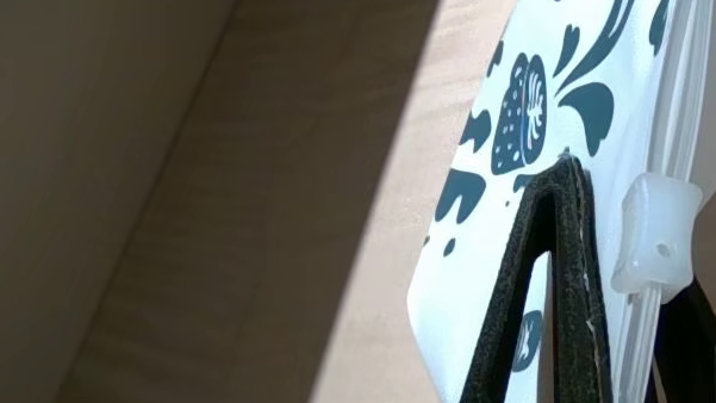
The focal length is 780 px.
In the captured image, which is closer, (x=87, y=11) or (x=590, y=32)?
(x=590, y=32)

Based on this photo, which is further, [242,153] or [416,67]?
[242,153]

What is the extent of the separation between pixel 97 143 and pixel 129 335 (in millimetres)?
89

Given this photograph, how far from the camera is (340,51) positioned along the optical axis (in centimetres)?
33.8

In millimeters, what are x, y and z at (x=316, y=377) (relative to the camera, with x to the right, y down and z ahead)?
(-12, 56, 253)

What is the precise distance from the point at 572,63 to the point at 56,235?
282 millimetres

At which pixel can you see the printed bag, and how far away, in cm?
[577,48], 12.6 cm

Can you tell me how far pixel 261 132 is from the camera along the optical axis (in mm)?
348

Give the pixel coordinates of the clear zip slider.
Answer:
(655, 233)

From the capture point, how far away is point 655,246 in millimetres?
83

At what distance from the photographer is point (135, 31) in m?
0.385

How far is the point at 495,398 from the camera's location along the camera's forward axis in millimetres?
84

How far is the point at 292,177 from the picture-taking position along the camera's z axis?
0.315 metres

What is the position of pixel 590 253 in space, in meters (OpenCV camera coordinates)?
(0.030, 0.007, 0.096)

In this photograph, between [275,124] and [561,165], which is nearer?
[561,165]

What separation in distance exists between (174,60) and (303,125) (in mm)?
102

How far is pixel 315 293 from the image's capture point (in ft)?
0.897

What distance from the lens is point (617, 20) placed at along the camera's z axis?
11.0 cm

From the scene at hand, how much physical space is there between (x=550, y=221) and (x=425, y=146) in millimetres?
163
